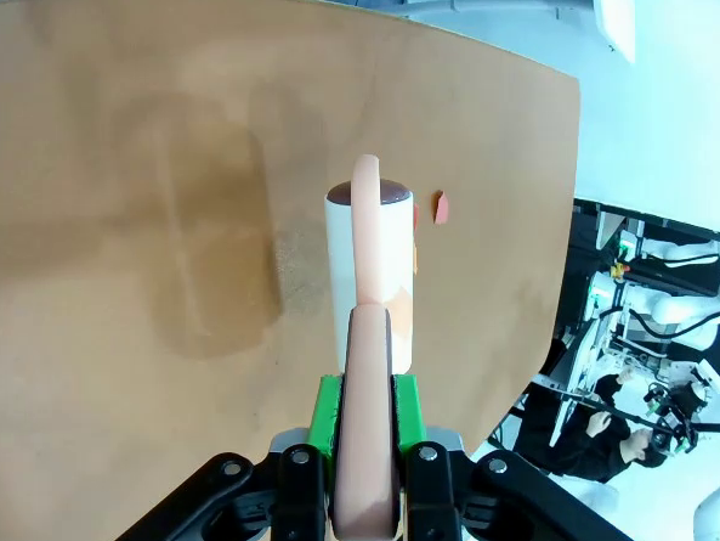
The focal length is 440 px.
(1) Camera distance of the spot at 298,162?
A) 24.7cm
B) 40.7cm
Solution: A)
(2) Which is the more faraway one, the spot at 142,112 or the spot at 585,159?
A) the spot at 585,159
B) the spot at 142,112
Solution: A)
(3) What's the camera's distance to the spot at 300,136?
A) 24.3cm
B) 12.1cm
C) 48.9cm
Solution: A)
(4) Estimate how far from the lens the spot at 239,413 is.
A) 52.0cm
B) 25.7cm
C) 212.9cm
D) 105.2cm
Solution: B)
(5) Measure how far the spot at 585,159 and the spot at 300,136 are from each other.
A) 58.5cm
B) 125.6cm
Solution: B)
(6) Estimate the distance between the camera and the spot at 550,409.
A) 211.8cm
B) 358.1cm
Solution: A)
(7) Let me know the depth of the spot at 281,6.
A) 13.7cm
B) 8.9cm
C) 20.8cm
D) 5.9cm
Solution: C)
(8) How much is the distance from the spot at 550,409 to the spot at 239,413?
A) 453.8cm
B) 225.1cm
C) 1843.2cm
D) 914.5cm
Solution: B)
